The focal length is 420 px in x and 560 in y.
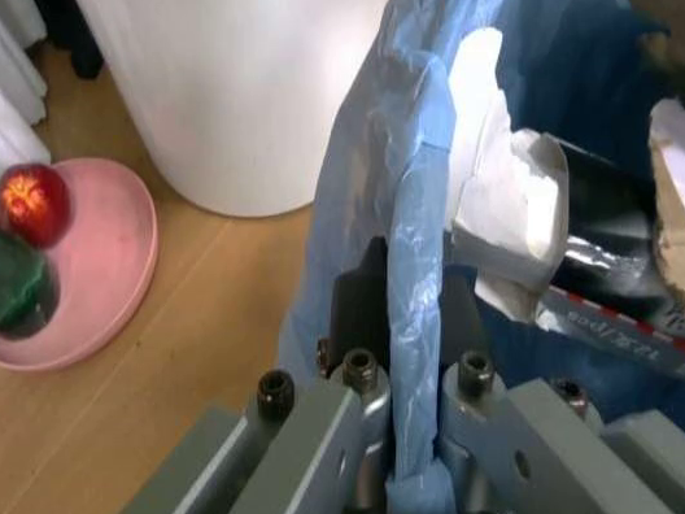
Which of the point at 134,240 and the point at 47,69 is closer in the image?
the point at 134,240

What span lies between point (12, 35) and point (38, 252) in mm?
229

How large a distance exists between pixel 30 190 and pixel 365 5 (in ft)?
1.241

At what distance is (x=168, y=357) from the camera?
1.538ft

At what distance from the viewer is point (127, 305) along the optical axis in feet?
1.533

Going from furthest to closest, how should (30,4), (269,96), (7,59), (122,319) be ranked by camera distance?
1. (30,4)
2. (7,59)
3. (122,319)
4. (269,96)

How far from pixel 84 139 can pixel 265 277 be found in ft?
0.998

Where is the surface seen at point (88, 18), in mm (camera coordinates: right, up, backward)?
(-242, 170, -411)

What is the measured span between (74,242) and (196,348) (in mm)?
183

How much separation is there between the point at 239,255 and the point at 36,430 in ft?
0.801

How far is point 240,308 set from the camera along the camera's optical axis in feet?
1.609

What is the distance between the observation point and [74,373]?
463mm

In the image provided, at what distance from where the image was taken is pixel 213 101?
410mm

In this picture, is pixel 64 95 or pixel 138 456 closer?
pixel 138 456

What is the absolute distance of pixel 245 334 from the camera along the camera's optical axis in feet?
1.568

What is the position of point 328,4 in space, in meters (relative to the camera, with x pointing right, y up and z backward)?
(-0.011, 0.165, -0.368)

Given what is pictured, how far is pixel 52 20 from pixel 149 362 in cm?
43.8

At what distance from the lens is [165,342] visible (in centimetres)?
47.5

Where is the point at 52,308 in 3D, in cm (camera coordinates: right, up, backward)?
(-32.0, -4.2, -47.5)

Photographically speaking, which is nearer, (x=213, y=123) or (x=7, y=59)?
(x=213, y=123)

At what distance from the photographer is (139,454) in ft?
1.411

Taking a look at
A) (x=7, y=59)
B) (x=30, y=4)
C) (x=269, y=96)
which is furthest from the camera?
(x=30, y=4)

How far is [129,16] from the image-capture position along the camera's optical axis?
36.6cm
